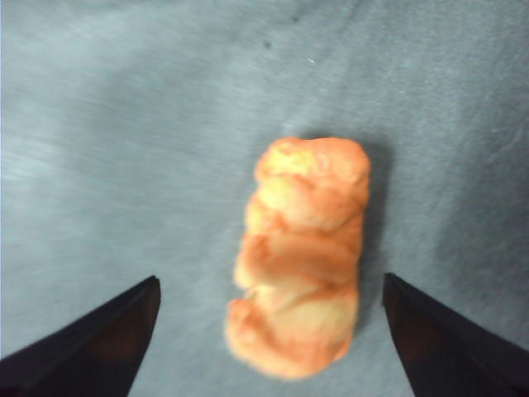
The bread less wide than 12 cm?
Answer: yes
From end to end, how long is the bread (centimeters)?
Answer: The span of the bread along its longest direction is 10.9 cm.
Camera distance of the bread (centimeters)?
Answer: Seen from the camera, the bread lies at a depth of 16.5 cm.
